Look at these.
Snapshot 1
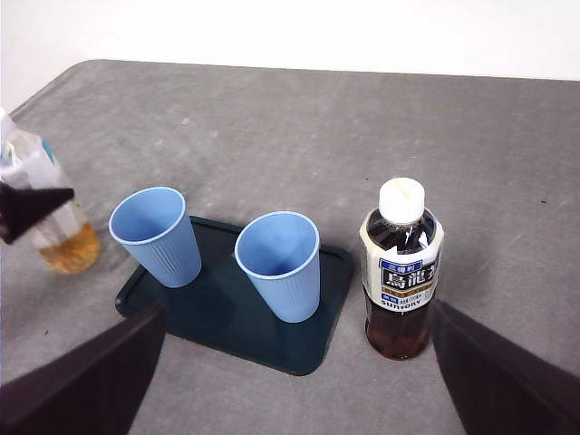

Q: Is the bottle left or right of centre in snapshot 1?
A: Right
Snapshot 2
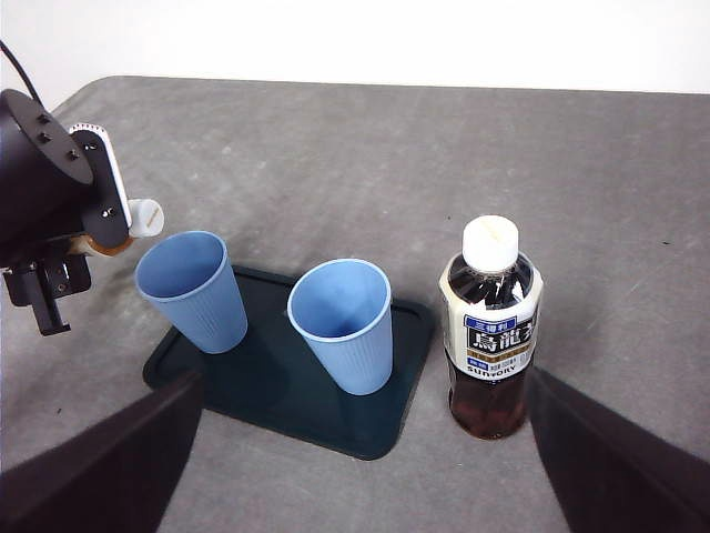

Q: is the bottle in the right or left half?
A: Right
